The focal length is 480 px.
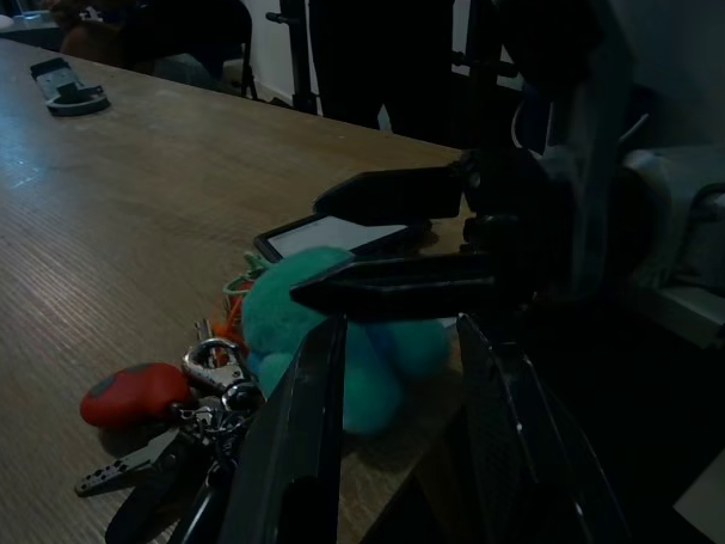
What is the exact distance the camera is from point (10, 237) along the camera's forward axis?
1.130 feet

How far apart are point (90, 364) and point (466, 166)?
0.21 meters

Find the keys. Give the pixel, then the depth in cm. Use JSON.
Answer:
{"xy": [173, 445], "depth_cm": 19.3}

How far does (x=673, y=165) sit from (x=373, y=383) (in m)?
0.14

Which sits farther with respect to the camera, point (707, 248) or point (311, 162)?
point (311, 162)

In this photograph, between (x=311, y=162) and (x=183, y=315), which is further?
(x=311, y=162)

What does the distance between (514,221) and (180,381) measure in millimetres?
158

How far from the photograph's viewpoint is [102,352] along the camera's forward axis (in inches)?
9.94

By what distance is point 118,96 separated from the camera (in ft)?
1.99

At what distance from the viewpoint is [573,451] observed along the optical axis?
2.69 inches

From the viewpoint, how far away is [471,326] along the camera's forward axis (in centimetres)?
10.1

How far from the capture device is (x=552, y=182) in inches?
7.08

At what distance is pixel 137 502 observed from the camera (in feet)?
0.59

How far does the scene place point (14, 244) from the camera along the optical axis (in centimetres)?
33.8

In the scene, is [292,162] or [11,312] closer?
[11,312]

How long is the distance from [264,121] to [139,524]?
1.449 feet

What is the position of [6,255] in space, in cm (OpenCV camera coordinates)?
(-24.1, -1.1, 32.7)

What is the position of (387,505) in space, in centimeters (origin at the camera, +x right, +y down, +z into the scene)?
(1.0, 9.0, 18.6)
